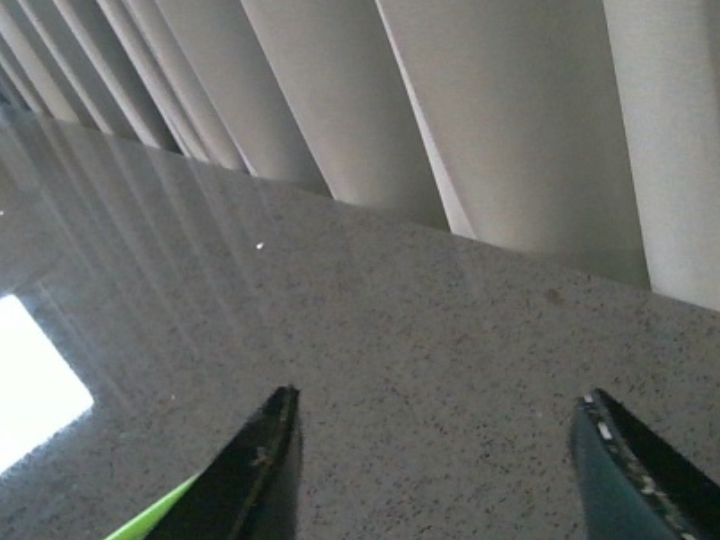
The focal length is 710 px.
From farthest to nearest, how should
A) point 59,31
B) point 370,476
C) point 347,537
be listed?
1. point 59,31
2. point 370,476
3. point 347,537

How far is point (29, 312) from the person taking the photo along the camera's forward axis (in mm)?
633

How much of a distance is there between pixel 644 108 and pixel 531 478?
0.559 ft

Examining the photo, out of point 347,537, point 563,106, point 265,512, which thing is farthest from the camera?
point 563,106

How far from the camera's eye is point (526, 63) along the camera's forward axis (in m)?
0.378

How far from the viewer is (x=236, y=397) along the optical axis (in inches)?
16.82

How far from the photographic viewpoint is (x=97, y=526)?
380 mm

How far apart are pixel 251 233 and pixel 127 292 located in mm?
113

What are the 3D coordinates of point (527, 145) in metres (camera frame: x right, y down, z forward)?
(0.098, -0.073, 0.412)

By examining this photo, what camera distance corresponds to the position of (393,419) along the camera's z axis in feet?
1.212

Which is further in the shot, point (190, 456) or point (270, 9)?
point (270, 9)

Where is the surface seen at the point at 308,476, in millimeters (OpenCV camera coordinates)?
(-26, 103, 357)

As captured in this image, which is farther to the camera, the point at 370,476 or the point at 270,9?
the point at 270,9

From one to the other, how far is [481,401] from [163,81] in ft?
1.681

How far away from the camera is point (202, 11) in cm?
56.9

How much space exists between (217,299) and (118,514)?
186 mm

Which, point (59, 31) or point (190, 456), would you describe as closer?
point (190, 456)

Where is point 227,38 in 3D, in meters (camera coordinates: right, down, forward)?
(-0.109, -0.191, 0.580)

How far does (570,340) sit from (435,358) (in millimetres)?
74

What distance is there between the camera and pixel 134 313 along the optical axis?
559 mm

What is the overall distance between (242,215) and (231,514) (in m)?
0.575

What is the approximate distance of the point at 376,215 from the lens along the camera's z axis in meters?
0.548

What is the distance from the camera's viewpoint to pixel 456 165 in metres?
0.434
